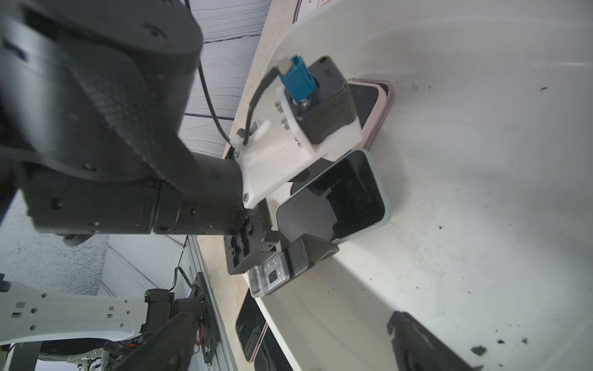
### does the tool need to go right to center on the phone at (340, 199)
yes

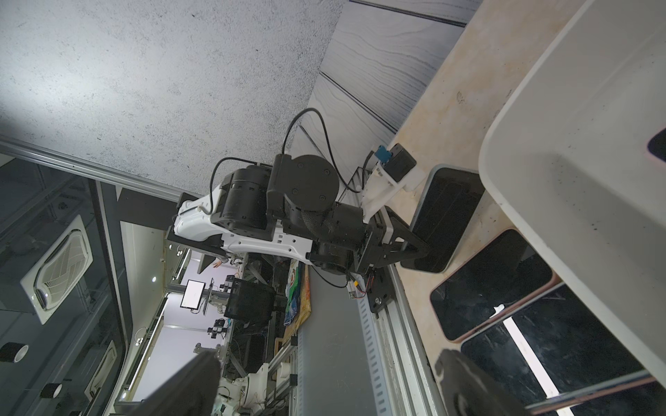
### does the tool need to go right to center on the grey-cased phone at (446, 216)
yes

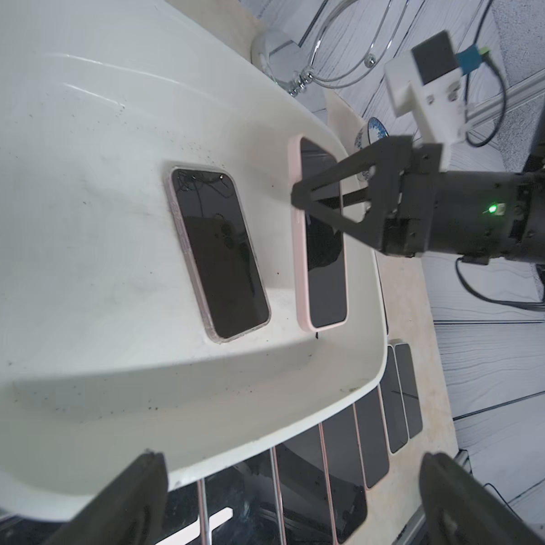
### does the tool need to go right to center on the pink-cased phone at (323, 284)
yes

